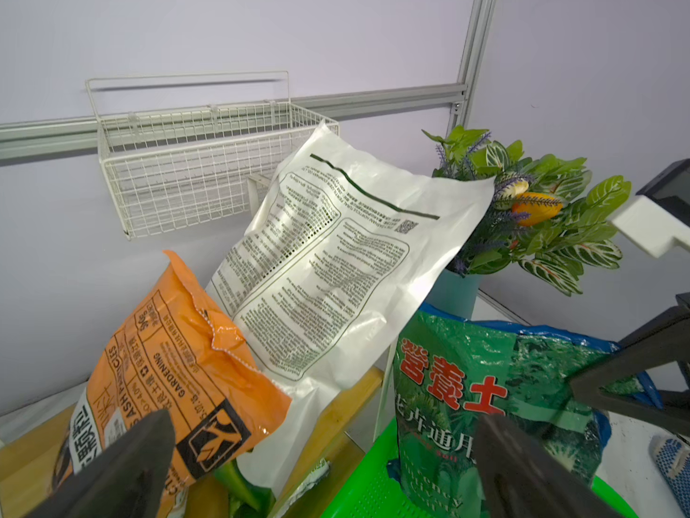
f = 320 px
The orange bag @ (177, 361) sideways from the fingers: how far? I need it in cm.
Answer: Left 8.9 cm
Tell me the distance between the camera and the orange bag. I need it in cm.
Answer: 18.6 cm
